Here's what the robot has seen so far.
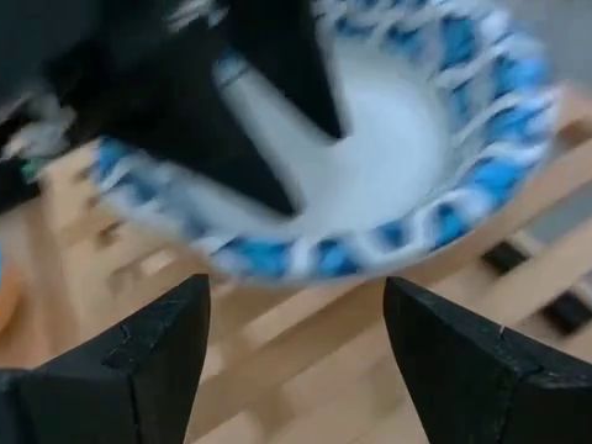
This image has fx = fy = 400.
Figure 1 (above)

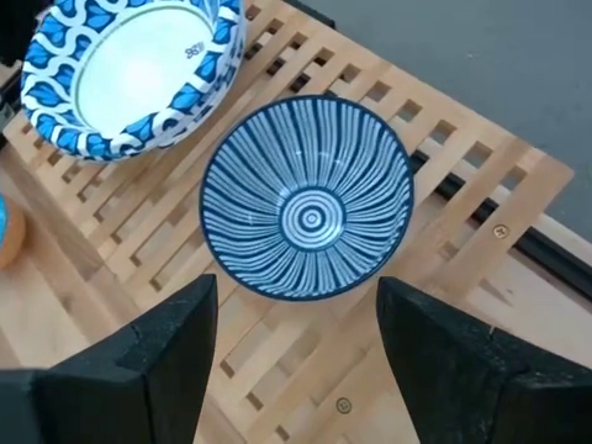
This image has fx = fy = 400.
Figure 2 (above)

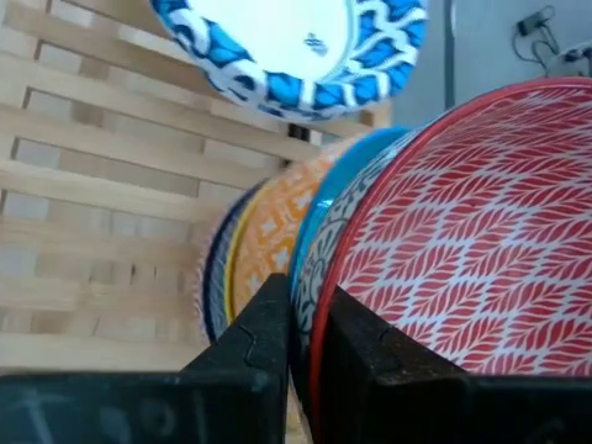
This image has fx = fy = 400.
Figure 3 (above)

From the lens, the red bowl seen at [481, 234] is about 138 millimetres away.
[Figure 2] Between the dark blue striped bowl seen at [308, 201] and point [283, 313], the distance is 76 millimetres.
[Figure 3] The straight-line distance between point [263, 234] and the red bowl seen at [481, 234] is 73 millimetres.
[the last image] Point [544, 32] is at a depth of 2336 millimetres.
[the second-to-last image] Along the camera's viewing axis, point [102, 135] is 261 millimetres out.
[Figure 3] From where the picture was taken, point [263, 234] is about 133 millimetres away.
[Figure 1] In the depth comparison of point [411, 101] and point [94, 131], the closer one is point [94, 131].
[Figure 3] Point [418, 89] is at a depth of 1789 millimetres.
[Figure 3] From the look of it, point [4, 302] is 175 millimetres from the camera.
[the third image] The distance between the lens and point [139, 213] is 212 millimetres.
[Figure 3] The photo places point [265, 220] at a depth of 137 millimetres.
